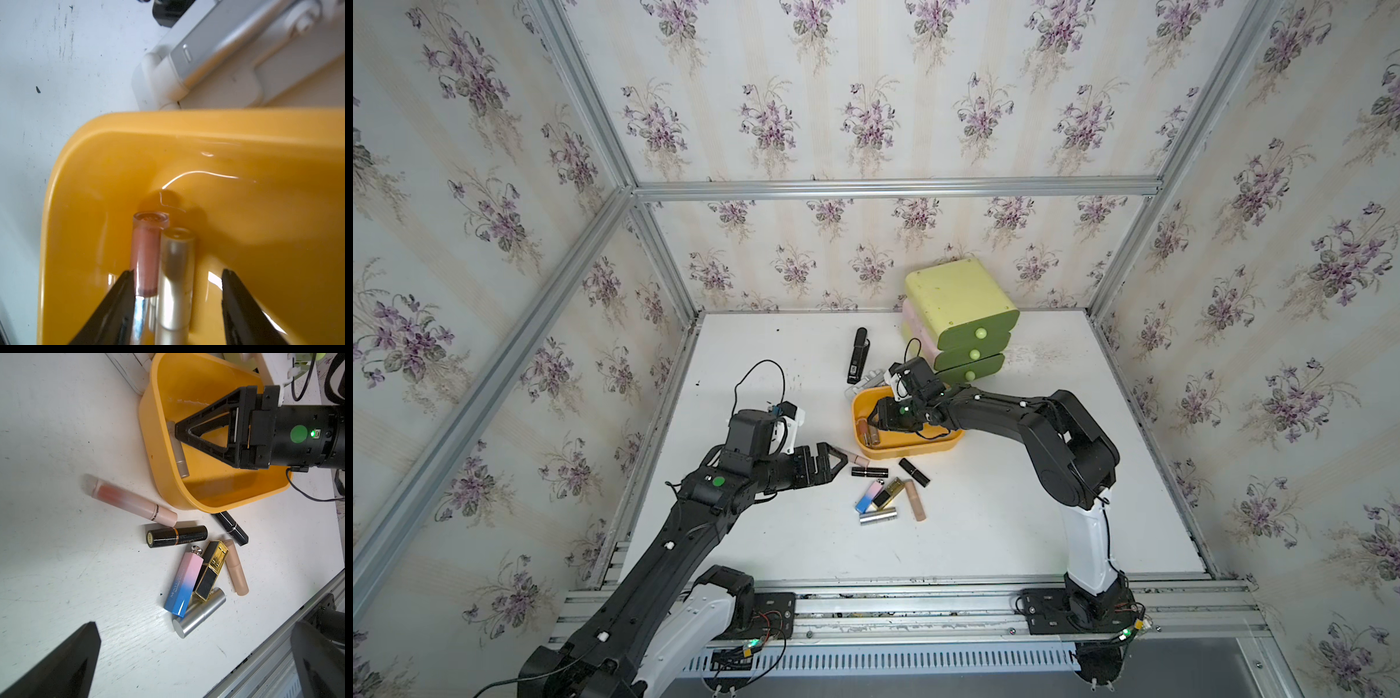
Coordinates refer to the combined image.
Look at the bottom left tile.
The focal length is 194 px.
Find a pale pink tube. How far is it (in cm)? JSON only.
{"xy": [135, 500], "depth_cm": 20.3}
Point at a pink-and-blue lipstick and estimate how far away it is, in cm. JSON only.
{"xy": [184, 582], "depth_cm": 22.8}
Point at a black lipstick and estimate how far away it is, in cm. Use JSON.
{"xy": [176, 536], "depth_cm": 22.8}
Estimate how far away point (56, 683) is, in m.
0.07
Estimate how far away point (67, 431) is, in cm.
18.3
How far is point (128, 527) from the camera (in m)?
0.21
